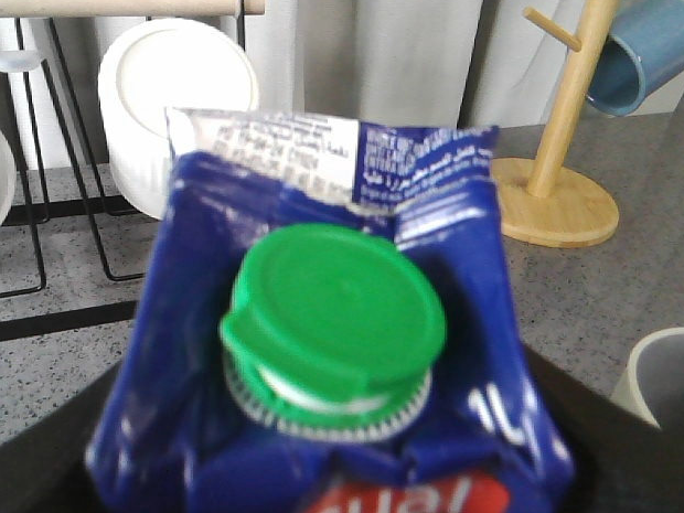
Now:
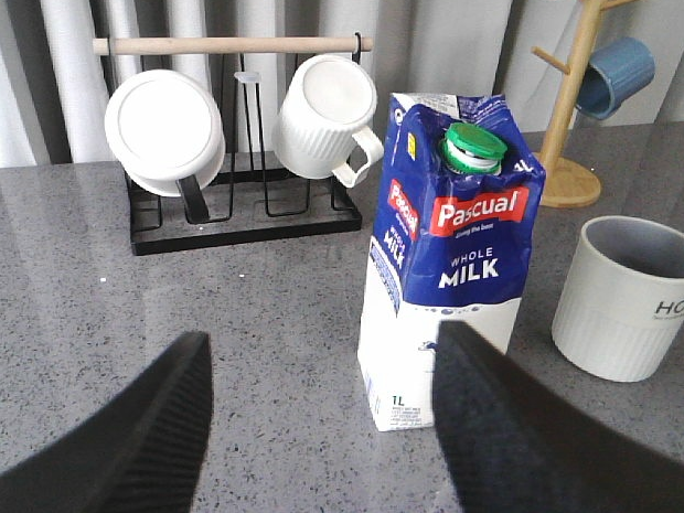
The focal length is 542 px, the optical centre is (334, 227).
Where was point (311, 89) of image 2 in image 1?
[129, 80]
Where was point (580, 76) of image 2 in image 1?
[596, 53]
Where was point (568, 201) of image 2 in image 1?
[575, 238]
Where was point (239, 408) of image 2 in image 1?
out of view
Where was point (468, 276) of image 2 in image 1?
out of view
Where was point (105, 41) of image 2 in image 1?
out of view
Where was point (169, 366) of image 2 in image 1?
on the gripper
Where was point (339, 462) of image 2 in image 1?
out of view
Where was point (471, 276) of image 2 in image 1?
out of view
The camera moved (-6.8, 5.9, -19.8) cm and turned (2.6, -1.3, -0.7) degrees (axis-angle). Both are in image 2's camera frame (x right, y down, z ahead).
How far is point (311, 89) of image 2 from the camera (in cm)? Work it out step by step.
Same point in image 1: (129, 80)
Lens distortion: small
Without the rotation = (129, 80) rotated by (-2.6, 1.3, 0.7) degrees = (147, 105)
Disparity in x = 147 - 311 = -164 px
Pixels from centre = 147 - 334 = -187 px
Depth = (focal length * move right - pixels from centre * move ahead) / disparity = (542 * (-6.8) - (-187) * (-19.8)) / (-164) = (-3685.6 - 3702.6) / (-164) = -7388.2 / (-164) = 45.0 cm
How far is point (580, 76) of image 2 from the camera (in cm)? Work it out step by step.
Same point in image 1: (596, 53)
Lens distortion: small
Without the rotation = (596, 53) rotated by (-2.6, 1.3, 0.7) degrees = (610, 81)
Disparity in x = 610 - 580 = 30 px
Pixels from centre = 610 - 334 = 276 px
Depth = (focal length * move right - pixels from centre * move ahead) / disparity = (542 * (-6.8) - 276 * (-19.8)) / 30 = (-3685.6 - (-5464.8)) / 30 = 1779.2 / 30 = 59.3 cm
